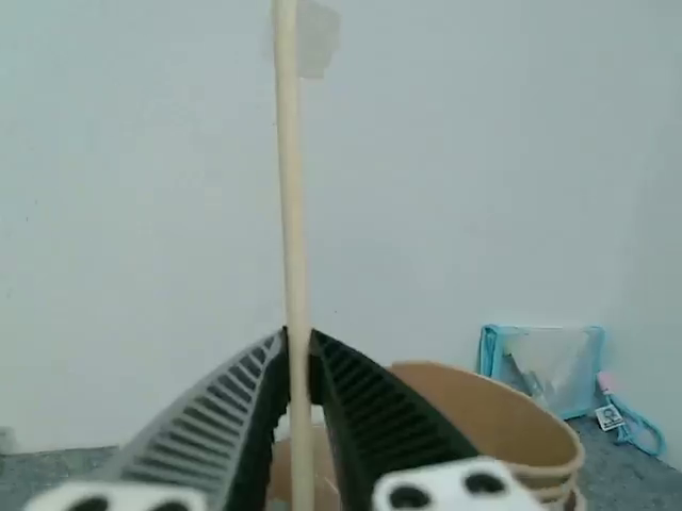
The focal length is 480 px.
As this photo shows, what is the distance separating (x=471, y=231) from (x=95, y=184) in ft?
1.193

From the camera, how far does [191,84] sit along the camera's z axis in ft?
1.197

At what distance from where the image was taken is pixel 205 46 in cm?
36.4

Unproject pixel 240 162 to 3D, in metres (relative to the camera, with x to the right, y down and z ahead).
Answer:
(-0.080, -0.077, 0.389)

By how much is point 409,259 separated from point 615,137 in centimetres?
30.6

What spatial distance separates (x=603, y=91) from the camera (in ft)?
1.820

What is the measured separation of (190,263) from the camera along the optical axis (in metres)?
0.387

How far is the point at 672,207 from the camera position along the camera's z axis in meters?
0.580

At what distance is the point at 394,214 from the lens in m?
0.477

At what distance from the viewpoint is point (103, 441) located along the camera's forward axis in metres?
0.381

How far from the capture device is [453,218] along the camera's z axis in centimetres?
50.7

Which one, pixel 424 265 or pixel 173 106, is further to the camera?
pixel 424 265

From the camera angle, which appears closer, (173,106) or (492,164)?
(173,106)

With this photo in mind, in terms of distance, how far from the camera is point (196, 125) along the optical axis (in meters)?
0.366

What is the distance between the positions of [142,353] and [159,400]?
0.045 metres

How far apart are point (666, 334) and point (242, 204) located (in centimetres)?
52.5

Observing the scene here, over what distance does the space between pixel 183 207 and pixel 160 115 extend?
0.226ft

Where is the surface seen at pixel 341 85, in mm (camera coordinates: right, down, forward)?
(2, -151, 423)

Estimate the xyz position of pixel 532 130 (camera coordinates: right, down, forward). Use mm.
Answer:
(210, -138, 526)

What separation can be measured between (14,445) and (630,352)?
0.660 meters

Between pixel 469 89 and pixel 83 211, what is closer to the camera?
pixel 83 211
